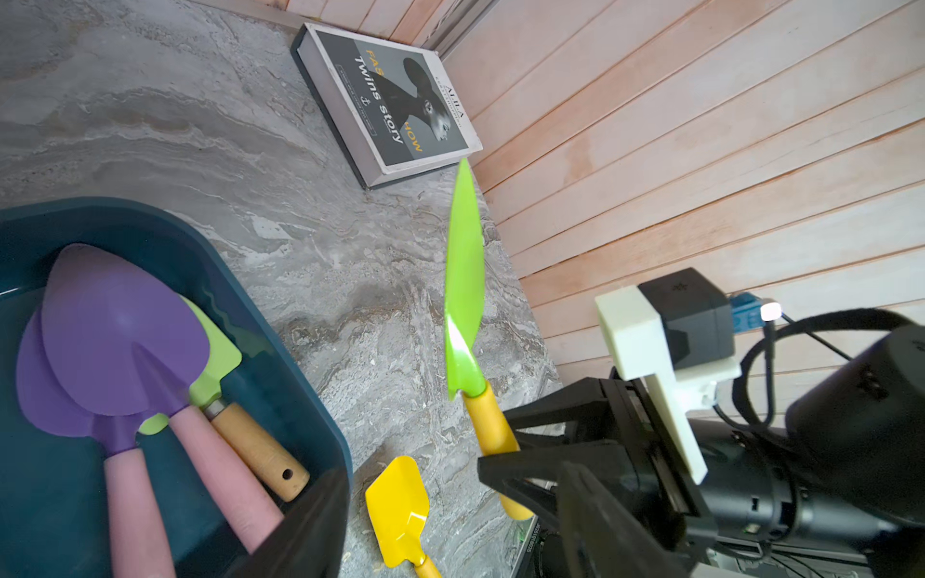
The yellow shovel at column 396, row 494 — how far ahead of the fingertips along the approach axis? 14.2cm
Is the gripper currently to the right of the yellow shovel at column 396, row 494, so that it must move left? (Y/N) Y
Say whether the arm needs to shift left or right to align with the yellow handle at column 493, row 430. right
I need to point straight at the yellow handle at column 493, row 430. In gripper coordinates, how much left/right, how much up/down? right 2.2cm, then down 5.5cm
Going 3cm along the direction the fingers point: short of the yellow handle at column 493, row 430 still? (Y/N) Y
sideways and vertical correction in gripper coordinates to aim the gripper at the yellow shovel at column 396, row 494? left 5.7cm, then down 22.3cm
